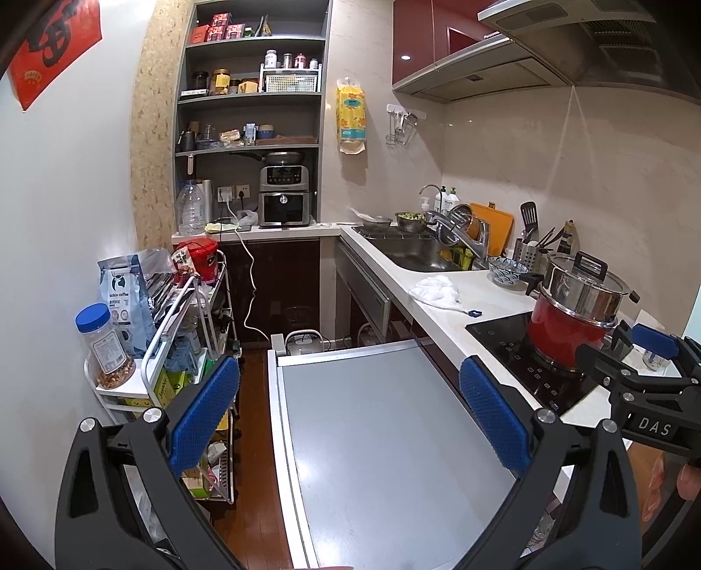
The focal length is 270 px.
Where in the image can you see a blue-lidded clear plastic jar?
(103, 347)

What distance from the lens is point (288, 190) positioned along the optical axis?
1.240 m

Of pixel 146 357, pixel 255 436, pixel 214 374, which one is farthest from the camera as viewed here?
pixel 255 436

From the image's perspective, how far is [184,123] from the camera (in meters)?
1.069

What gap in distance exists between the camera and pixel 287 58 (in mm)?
1019

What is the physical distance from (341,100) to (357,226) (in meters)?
0.664

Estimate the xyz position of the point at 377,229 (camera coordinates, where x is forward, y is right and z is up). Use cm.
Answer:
(130.3, 14.7, 28.6)

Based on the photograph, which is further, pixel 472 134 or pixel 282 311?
pixel 282 311

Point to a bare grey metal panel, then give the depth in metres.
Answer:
(377, 421), 0.461 metres

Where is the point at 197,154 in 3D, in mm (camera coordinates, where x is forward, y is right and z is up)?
(1082, -755, 665)

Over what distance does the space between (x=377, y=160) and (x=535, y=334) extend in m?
1.182

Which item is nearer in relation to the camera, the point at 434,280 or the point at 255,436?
the point at 434,280

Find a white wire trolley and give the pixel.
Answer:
[151,365]

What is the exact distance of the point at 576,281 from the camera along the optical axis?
0.354m

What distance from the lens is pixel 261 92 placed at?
1045 millimetres

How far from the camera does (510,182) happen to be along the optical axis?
0.951m

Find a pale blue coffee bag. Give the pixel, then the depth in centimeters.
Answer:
(125, 290), 45.6 centimeters

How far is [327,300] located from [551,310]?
4.275 ft

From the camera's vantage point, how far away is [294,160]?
4.097 feet

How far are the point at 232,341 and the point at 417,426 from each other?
1.241 m

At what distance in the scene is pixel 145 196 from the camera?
2.674 ft
